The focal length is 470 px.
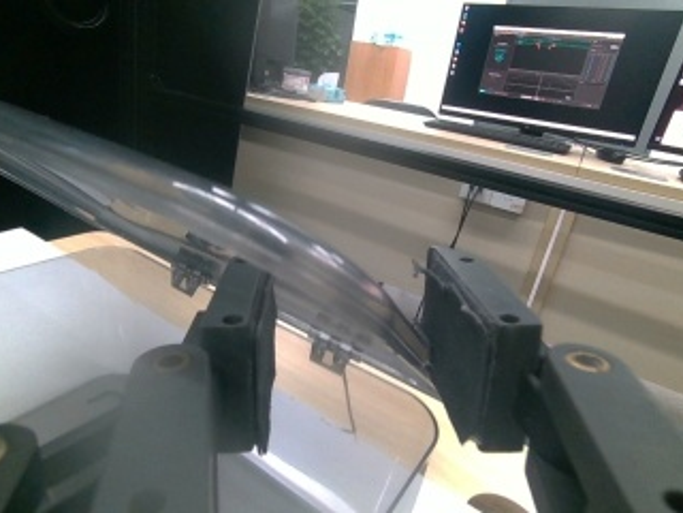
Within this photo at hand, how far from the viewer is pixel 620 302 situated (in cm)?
123.8

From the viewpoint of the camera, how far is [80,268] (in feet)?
0.898

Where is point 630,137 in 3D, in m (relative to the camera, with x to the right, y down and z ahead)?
(0.833, -0.343, 1.394)

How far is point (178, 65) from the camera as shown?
4.170 feet

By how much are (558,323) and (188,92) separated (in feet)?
4.002

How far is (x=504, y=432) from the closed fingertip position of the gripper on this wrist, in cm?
4.9

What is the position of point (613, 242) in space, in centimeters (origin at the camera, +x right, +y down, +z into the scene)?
(67.7, -3.5, 120.5)

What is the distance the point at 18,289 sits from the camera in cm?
24.5

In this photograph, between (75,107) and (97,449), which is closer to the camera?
(97,449)

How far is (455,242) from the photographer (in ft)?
4.517

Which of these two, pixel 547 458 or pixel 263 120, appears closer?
pixel 547 458

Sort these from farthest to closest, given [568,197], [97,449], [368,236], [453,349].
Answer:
[368,236] > [568,197] > [453,349] > [97,449]

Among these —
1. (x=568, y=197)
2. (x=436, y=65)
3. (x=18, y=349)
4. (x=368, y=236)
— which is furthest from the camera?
(x=436, y=65)

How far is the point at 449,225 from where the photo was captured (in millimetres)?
1366

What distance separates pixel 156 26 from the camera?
49.83 inches

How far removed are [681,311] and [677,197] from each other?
0.287 metres

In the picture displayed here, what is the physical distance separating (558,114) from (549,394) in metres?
1.618

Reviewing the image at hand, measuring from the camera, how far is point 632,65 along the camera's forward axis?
1348 mm

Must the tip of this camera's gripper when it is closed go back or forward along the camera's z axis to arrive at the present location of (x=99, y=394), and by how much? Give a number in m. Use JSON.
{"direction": "forward", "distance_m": 0.186}

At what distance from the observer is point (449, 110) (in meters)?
1.657

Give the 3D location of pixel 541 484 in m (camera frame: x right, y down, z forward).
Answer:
(0.029, 0.033, 0.069)

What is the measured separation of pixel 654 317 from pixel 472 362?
1367 mm

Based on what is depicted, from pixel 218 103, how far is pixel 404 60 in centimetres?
130.0

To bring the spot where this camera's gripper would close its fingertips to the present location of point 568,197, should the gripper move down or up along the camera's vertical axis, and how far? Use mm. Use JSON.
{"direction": "up", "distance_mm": 114}

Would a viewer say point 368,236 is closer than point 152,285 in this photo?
No

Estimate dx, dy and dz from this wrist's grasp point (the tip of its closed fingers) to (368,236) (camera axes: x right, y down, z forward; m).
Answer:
(0.082, -0.072, 1.404)

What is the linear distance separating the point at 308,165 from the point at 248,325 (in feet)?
4.964
